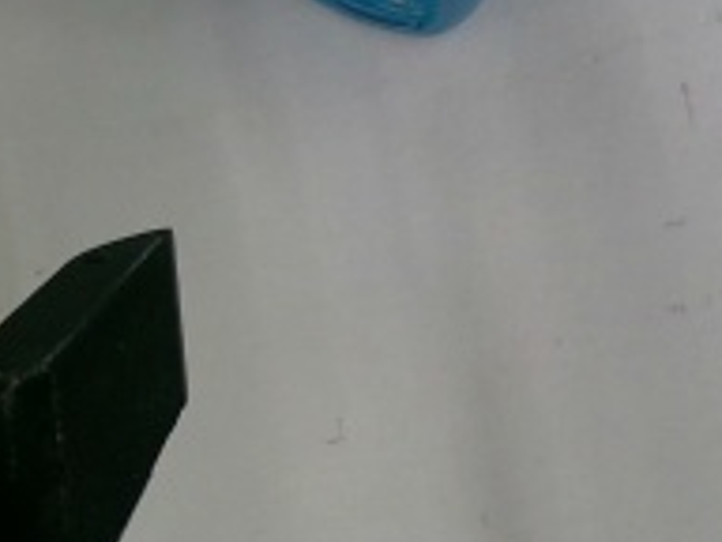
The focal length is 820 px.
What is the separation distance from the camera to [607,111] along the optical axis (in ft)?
0.852

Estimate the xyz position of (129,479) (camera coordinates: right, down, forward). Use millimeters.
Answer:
(-25, 22, 89)

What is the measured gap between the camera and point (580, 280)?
25.8 cm

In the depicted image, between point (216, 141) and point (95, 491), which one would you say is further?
point (216, 141)

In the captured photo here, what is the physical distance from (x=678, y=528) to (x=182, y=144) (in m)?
0.198

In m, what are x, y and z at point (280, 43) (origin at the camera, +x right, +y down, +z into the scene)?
(-0.026, -0.074, 0.265)

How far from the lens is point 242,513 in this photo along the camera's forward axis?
0.259 metres

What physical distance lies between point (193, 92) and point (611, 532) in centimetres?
19.2

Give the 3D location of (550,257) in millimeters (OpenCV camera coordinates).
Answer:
(61, -4, 259)

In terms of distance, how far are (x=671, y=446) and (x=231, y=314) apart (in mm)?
144

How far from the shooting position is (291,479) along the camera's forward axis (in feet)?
0.850

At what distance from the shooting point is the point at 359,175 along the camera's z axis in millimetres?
262

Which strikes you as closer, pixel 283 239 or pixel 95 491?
pixel 95 491

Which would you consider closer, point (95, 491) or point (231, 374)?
point (95, 491)

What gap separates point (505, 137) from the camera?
0.261 m

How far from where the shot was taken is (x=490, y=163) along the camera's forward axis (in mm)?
261

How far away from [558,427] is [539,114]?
3.92 inches

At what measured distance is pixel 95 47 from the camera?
26.8 cm

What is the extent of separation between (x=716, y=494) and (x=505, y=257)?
9.9cm

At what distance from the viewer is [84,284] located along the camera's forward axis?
87 millimetres
